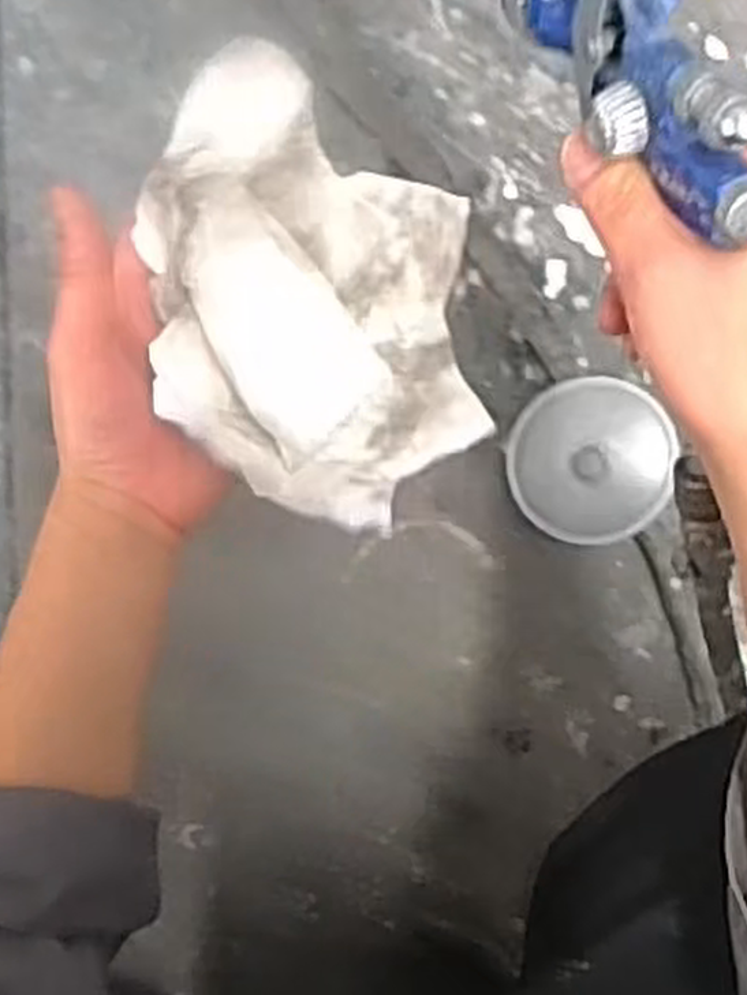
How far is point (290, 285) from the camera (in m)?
0.407
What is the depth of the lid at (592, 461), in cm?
65.2
